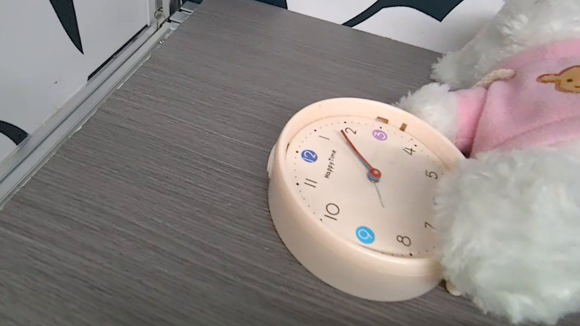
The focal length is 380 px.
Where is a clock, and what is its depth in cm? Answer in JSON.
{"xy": [360, 196], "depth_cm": 20.4}
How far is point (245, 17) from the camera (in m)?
0.41
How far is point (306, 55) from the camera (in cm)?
36.8
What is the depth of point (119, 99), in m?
0.29
